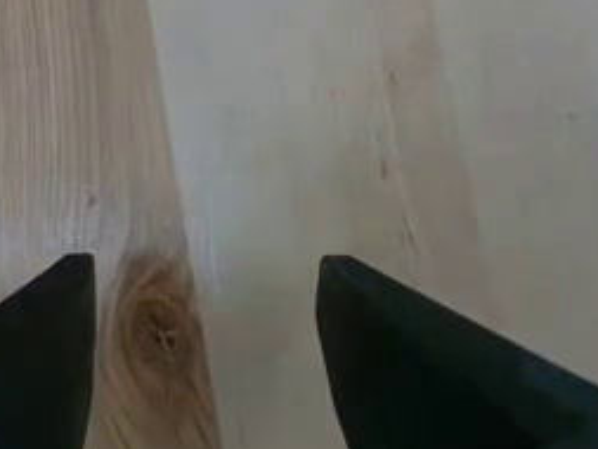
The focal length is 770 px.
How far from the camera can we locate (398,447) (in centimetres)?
8.7

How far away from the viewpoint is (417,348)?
3.18 inches

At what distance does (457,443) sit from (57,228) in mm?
73

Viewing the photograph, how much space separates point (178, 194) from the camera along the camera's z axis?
0.122m

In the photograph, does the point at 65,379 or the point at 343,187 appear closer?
the point at 65,379

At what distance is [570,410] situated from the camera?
0.070 m

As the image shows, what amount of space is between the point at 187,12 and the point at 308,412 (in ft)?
0.216

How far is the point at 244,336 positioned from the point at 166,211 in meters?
0.023

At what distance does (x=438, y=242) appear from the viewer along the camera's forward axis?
123 mm

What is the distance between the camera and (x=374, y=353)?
90 millimetres

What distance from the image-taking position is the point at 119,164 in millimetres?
122

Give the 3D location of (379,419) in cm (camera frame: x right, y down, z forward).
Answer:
(0.8, 2.1, 9.0)

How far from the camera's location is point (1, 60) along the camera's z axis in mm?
122

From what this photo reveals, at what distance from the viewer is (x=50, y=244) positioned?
0.121m

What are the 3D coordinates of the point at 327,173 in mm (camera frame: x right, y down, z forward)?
(4, -8, 123)

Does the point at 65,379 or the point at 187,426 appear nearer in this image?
the point at 65,379

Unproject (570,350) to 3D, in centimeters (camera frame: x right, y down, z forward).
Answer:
(3.8, 1.8, 12.3)

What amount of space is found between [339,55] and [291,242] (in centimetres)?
3.1

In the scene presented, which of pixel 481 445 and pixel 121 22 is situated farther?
pixel 121 22

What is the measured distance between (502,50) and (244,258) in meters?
0.051
